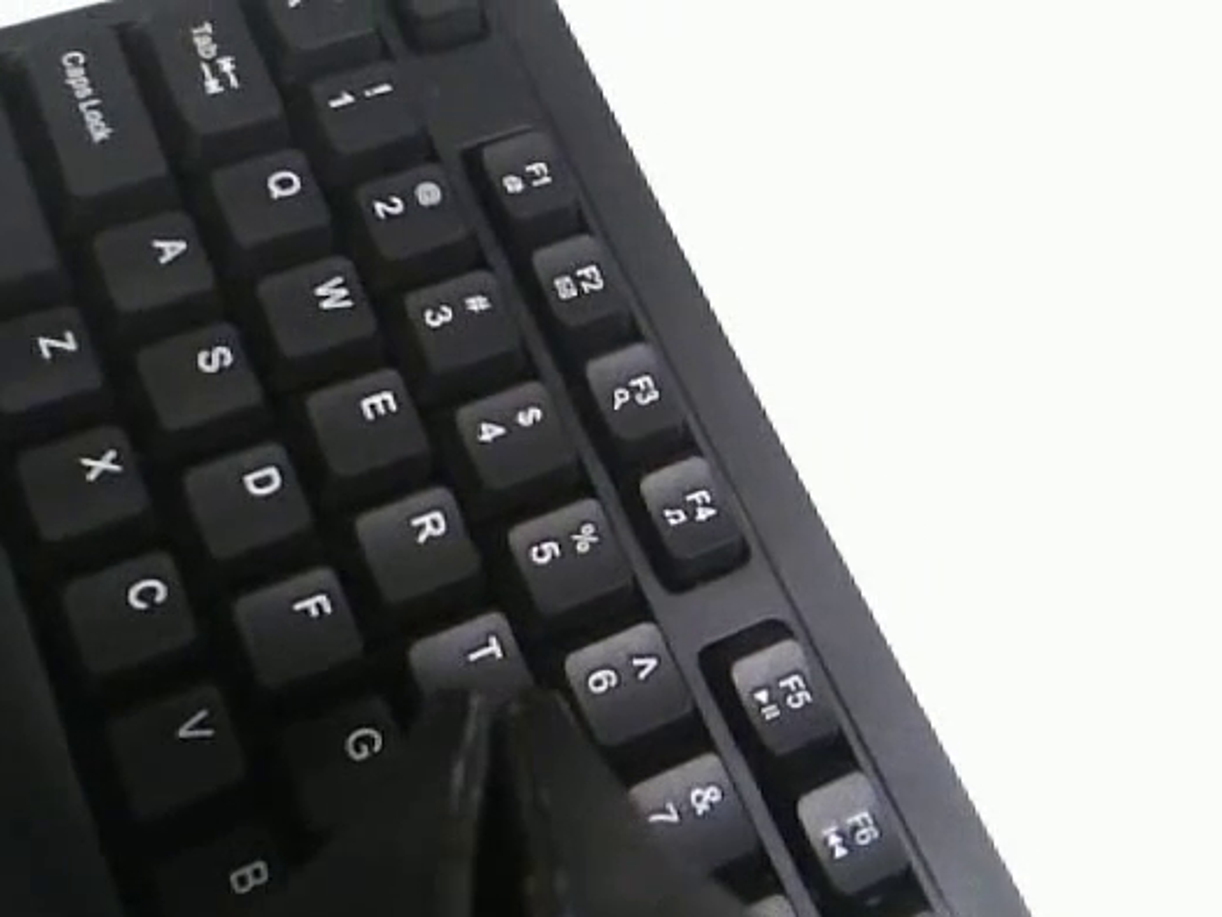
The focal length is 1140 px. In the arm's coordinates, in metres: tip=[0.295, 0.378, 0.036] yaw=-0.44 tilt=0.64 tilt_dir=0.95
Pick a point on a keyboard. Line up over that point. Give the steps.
Keyboard: at (240, 378)
Going straight down, the gripper lands at: (455, 832)
Gap right in the image ≈ -0.032 m
Gap up in the image ≈ 0.060 m
Image right, in the arm's axes = (cos(yaw), sin(yaw)) = (cos(-0.44), sin(-0.44)) = (0.905, -0.426)
Image up, in the arm's axes = (-sin(yaw), cos(yaw)) = (0.426, 0.905)
Move = gap right * image right + gap up * image up = -0.032 * (0.905, -0.426) + 0.060 * (0.426, 0.905) = (-0.003, 0.068) m
Target = tip + move = (0.295, 0.378) + (-0.003, 0.068) = (0.292, 0.446) m
Length of the move = sqrt((-0.003)^2 + 0.068^2) = 0.068 m
Lined up before moving (within 0.02 m)? 0.068 >= 0.02, so no
